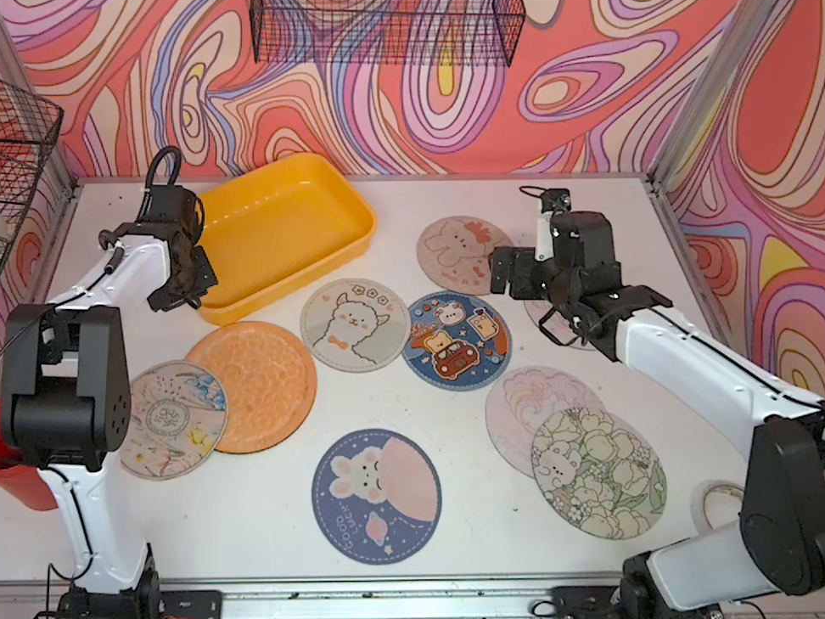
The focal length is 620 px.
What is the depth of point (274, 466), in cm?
88.7
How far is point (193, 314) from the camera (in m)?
1.03
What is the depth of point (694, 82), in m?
1.10
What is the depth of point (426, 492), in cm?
85.3
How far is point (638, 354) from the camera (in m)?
0.60
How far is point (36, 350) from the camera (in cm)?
52.2
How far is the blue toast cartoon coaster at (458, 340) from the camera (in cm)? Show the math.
Opposite edges: (402, 340), (513, 340)
Actual size ≈ 17.9 cm
Size in the image = 513 − 402 = 111 px
Distance = focal length × actual size / size in the image = 620 × 17.9 / 111 = 100.0 cm
